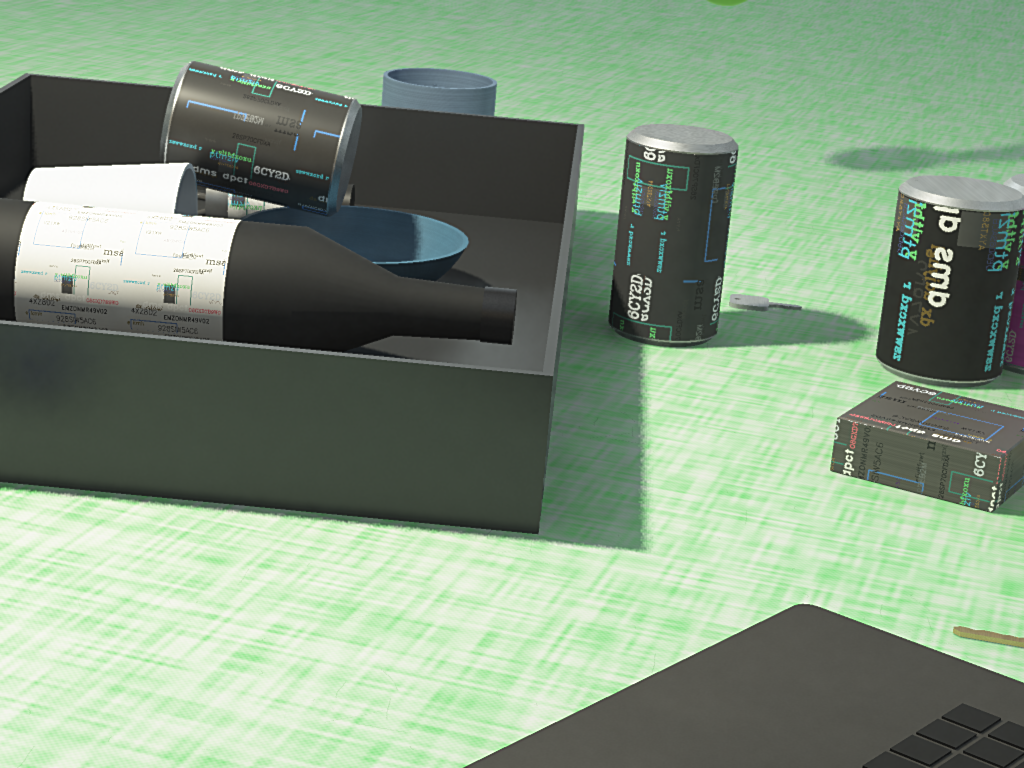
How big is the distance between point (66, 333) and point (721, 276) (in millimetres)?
456

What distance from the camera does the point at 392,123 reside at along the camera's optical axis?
4.955 feet

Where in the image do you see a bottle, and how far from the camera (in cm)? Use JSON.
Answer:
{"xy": [222, 282], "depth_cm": 111.1}

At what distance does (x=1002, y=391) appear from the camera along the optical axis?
1.230 metres

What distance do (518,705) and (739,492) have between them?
27.0 centimetres

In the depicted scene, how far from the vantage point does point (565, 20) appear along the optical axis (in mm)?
2531

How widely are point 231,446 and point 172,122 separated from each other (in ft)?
1.223

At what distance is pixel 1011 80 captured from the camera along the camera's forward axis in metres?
2.369

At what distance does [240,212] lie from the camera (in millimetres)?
1404

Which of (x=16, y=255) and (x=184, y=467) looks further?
(x=16, y=255)

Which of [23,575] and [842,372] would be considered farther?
[842,372]

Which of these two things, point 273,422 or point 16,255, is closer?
point 273,422

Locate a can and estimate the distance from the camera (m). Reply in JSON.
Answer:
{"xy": [672, 234], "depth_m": 1.236}

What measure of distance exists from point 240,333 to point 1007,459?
397mm

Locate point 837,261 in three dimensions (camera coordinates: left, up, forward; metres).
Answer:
(-0.229, 0.086, 1.497)

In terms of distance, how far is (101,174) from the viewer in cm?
125.0

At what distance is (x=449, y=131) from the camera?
1.510 m

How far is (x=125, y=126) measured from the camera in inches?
59.91

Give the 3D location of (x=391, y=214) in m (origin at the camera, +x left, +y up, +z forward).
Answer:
(0.077, 0.108, 1.361)
